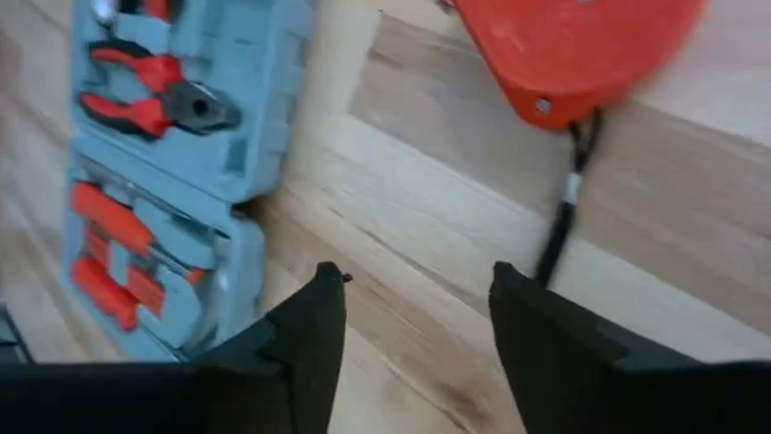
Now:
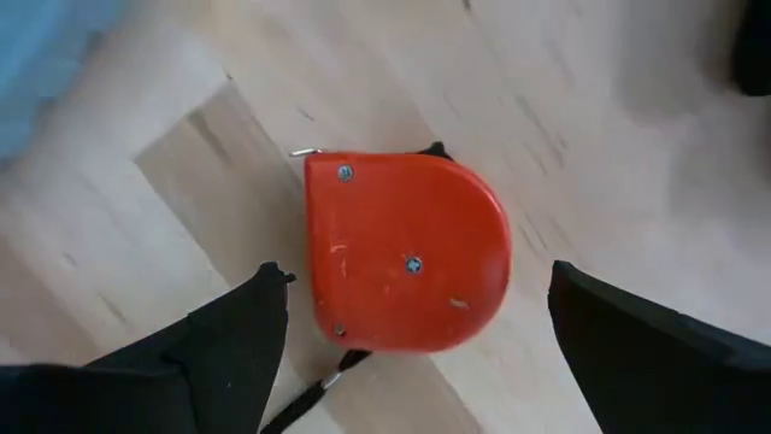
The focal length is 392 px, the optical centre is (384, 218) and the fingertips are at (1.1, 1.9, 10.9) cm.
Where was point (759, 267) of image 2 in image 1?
out of view
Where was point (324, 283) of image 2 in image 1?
[504, 68]
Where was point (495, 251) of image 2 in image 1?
out of view
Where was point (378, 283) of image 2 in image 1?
[556, 33]
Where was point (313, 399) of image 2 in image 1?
[564, 227]
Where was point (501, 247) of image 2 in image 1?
out of view
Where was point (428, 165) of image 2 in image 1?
out of view
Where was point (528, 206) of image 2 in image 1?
out of view
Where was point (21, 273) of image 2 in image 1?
[311, 240]
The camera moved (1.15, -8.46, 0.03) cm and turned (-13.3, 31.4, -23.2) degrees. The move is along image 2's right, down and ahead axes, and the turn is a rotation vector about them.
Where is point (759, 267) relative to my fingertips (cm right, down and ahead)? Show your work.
Match in image 1: out of view, so can't triangulate
Depth ≈ 12.4 cm
Right of the camera = (x − centre x) × depth ÷ focal length = (759 − 384) × 12.4 ÷ 392 = 11.9 cm
Down from the camera = (y − centre y) × depth ÷ focal length = (267 − 218) × 12.4 ÷ 392 = 1.6 cm
Offset = (right, down, depth) − fingertips = (11.9, 1.6, 12.4) − (1.1, 1.9, 10.9) = (10.8, -0.3, 1.5) cm
Between the fingers? no
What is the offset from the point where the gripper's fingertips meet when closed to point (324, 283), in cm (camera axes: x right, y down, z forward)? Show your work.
Match in image 1: (504, 68)
Lens distortion: small
Corrected for the turn = (504, 68) rotated by (13.3, -31.4, 23.2) degrees = (362, -14)
Parallax in y = -14 − 283 = -297 px
Pixels from centre = -14 − 218 = -232 px
Depth = (focal length × move down − pixels from centre × move ahead) ÷ parallax = (392 × (-8.46) − (-232) × 0.03) ÷ (-297) = (-3316.32 − (-6.96)) ÷ (-297) = -3309.36 ÷ (-297) = 11.1 cm
Right of the camera = (x − centre x) × depth ÷ focal length = (324 − 384) × 11.1 ÷ 392 = -1.7 cm
Down from the camera = (y − centre y) × depth ÷ focal length = (283 − 218) × 11.1 ÷ 392 = 1.8 cm
Offset = (right, down, depth) − fingertips = (-1.7, 1.8, 11.1) − (1.1, 1.9, 10.9) = (-2.8, -0.1, 0.2) cm
Between the fingers? maybe
